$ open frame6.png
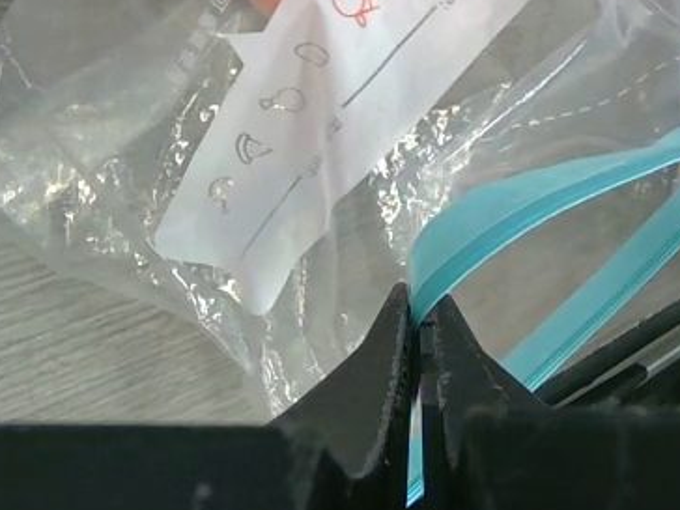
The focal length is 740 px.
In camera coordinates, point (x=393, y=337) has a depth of 11.6 cm.
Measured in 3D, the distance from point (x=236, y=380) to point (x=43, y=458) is 23.6 cm.
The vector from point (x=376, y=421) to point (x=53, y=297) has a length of 16.0 cm.
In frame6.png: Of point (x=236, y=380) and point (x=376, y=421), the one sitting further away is point (x=236, y=380).
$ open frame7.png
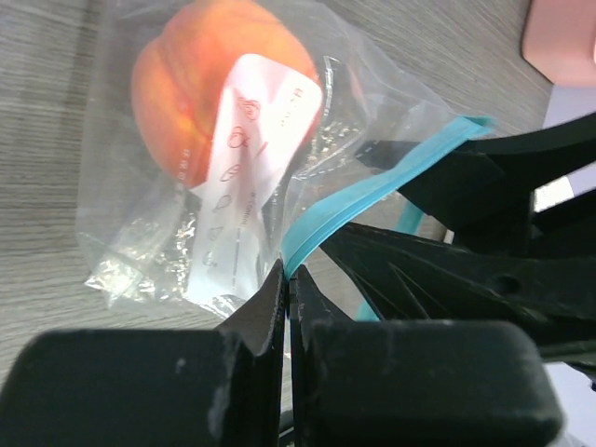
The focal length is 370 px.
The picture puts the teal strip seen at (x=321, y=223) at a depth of 12.8 cm.
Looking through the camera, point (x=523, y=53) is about 47.7 cm away.
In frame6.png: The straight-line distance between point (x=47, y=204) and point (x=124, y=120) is 3.0 cm.
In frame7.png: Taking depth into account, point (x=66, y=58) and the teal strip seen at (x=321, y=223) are 12.8 cm apart.
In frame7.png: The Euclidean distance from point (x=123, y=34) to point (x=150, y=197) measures 7.6 cm.
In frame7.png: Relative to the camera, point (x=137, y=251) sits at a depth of 19.0 cm.
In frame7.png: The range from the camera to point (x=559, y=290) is 11.3 cm.
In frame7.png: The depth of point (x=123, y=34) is 16.3 cm.
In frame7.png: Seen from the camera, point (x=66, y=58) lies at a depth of 15.1 cm.
